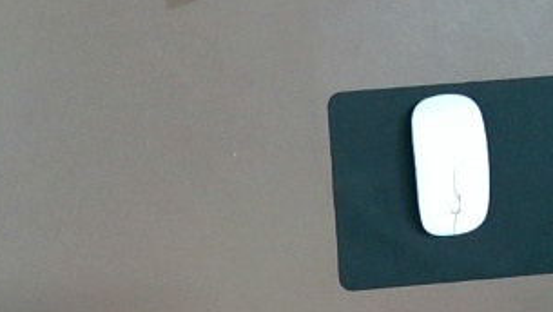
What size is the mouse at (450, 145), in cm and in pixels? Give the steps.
True size ~ 11.2 cm
Opposite edges: (450, 95), (450, 234)
Apparent size = 234 - 95 = 139 px
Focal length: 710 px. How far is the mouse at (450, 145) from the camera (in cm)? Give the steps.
Distance = focal length * true size / apparent size = 710 * 11.2 / 139 = 57.2 cm
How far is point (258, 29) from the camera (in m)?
0.551
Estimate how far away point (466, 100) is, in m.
0.557
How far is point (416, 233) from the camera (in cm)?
58.1
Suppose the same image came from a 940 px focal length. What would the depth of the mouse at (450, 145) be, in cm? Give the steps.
Distance = focal length * true size / apparent size = 940 * 11.2 / 139 = 75.7 cm
